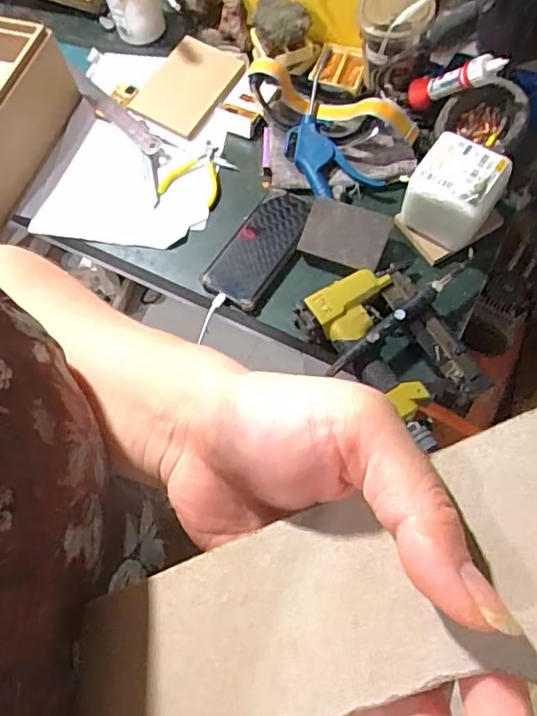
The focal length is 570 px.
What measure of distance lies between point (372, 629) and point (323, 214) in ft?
1.893

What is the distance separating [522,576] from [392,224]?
0.577 metres

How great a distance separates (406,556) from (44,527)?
0.106 meters

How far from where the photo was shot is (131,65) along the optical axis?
2.839 feet

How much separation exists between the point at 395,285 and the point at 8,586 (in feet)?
1.840

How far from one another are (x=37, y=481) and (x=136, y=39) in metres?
0.901

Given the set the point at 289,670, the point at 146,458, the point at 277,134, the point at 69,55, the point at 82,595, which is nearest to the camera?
the point at 289,670

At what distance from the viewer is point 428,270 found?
69.2 cm

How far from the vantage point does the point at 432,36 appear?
2.295 ft

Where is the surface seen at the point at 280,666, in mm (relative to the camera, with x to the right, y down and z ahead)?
(3, 88, 162)

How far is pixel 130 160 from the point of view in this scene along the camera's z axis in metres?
0.793

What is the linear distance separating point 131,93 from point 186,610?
0.843 m

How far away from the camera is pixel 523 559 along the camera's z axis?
14.3 centimetres

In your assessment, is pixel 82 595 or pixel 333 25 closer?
pixel 82 595

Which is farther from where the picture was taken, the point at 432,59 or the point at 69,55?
the point at 69,55

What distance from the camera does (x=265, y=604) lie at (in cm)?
17.0

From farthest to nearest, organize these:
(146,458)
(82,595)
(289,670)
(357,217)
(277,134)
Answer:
(277,134) > (357,217) > (146,458) > (82,595) > (289,670)

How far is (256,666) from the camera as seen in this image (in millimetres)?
165

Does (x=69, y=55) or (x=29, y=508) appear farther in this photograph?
(x=69, y=55)

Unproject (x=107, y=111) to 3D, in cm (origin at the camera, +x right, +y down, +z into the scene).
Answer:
(-23.2, -35.5, 82.1)

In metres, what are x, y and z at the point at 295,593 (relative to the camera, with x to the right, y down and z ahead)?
(0.008, 0.069, 0.167)

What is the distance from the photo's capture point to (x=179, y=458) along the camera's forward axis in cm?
20.3

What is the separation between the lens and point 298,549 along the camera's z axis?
171 millimetres
